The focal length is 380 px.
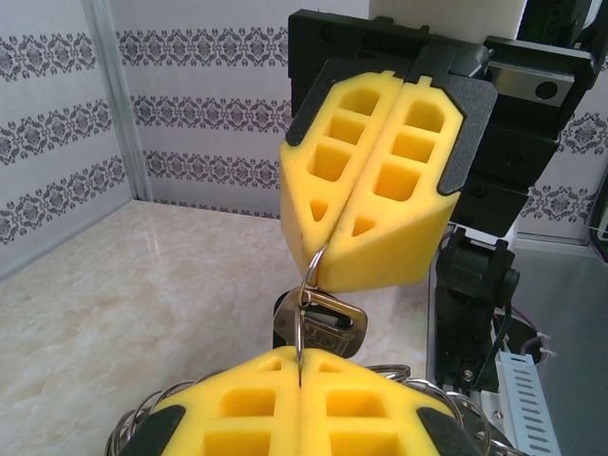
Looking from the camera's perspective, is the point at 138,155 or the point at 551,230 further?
the point at 138,155

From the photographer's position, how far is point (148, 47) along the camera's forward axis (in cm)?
80.2

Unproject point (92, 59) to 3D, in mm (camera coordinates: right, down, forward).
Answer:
(-448, -375, 807)

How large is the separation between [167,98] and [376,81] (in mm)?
841

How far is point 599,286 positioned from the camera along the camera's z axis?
59.4 cm

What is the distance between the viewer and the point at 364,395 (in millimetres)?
72

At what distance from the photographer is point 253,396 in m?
0.07

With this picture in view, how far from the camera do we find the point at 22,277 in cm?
65.0

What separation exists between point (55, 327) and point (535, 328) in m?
0.68

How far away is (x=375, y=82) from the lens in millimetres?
115

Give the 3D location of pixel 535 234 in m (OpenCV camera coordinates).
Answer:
(0.466, 0.006, 0.727)

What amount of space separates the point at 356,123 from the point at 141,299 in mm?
570

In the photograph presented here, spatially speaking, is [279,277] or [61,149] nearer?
[279,277]

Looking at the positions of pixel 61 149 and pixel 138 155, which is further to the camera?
pixel 138 155

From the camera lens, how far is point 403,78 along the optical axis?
0.381 feet

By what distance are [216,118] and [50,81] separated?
1.067ft

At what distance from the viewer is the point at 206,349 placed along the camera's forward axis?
0.50 m

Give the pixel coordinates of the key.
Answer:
[327, 326]
